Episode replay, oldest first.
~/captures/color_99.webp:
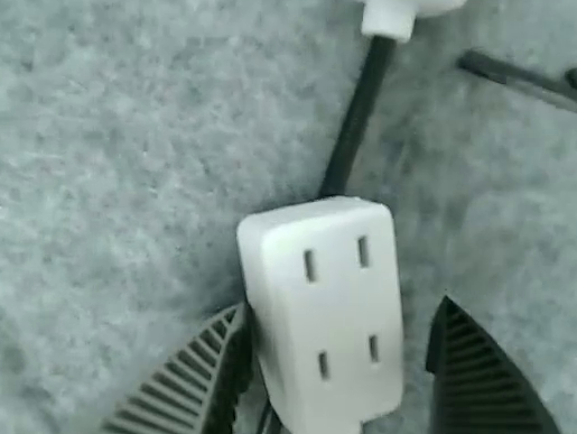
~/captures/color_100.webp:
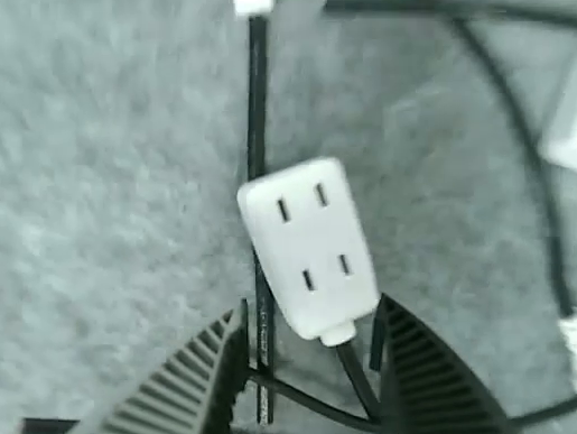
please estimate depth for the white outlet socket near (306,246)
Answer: 14.0 cm
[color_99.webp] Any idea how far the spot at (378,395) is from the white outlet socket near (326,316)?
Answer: 2.6 cm
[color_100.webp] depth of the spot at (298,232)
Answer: 13.9 cm
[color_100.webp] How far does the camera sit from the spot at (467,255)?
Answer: 16.2 cm
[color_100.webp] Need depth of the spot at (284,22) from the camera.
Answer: 15.1 cm
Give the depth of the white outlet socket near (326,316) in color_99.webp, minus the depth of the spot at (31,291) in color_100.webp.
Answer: -3.4 cm
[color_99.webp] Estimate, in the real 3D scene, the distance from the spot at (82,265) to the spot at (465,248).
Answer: 11.1 cm
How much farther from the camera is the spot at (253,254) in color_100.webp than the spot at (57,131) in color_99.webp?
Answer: 2.5 cm
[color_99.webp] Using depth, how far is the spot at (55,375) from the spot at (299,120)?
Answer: 9.8 cm
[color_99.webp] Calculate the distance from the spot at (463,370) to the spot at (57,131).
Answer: 11.0 cm
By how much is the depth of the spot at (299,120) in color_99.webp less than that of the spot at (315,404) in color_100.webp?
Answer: 2.1 cm
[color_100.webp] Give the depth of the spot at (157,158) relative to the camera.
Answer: 15.0 cm
